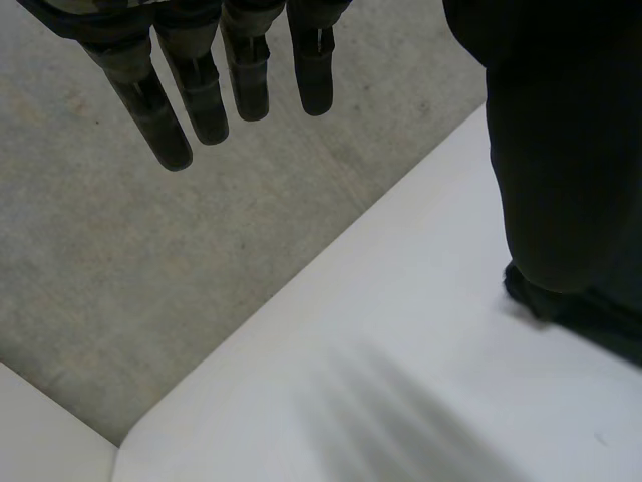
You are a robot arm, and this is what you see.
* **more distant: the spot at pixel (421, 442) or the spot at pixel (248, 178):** The spot at pixel (248, 178)
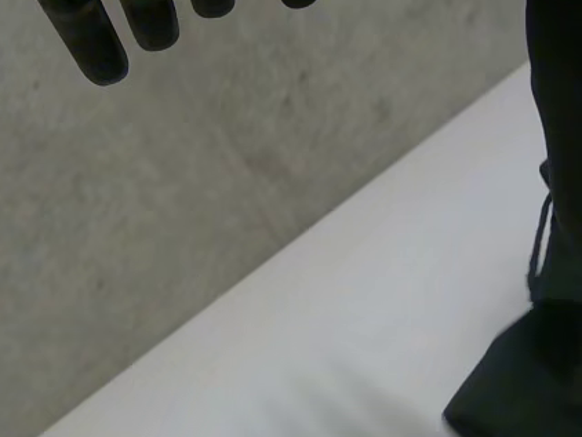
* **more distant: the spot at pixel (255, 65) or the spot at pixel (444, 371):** The spot at pixel (255, 65)
